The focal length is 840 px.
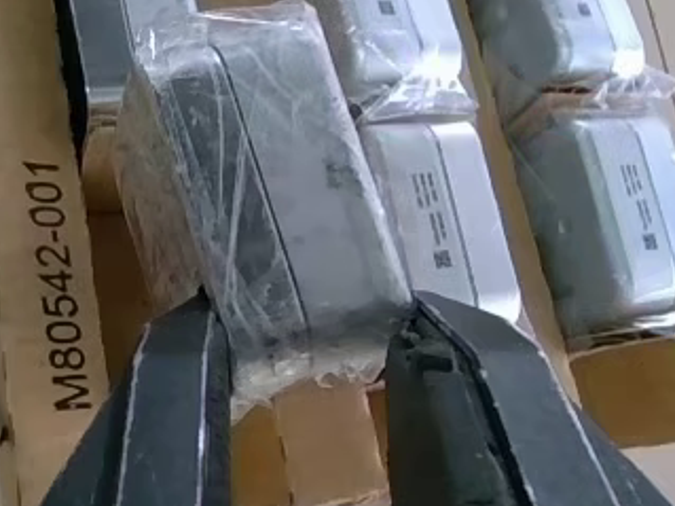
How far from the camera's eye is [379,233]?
0.098 meters

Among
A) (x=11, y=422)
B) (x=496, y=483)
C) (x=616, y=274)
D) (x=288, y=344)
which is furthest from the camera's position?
(x=616, y=274)

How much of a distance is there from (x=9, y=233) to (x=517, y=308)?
0.277ft

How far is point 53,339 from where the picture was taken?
12.4 cm

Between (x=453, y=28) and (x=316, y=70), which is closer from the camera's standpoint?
(x=316, y=70)

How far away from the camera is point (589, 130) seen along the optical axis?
16.7 cm

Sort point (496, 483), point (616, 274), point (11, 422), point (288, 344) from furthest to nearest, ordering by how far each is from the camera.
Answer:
point (616, 274)
point (11, 422)
point (288, 344)
point (496, 483)

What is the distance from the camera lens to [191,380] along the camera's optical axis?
0.076 m

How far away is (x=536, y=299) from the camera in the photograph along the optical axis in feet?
0.534

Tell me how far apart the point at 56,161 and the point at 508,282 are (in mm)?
79

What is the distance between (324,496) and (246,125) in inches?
2.53

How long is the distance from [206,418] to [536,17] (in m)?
0.130

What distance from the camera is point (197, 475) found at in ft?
0.209

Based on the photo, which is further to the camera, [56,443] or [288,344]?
[56,443]

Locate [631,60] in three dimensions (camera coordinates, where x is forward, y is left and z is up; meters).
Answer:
(0.176, -0.058, 0.038)

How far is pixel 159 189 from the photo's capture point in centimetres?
10.2

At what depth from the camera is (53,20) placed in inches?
5.67

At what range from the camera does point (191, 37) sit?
3.95 inches

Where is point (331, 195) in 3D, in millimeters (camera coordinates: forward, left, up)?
(98, 1, 7)

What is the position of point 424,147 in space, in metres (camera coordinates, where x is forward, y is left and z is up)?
(0.150, -0.015, 0.018)

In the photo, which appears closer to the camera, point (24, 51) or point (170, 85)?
point (170, 85)

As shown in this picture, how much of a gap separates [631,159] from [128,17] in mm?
98
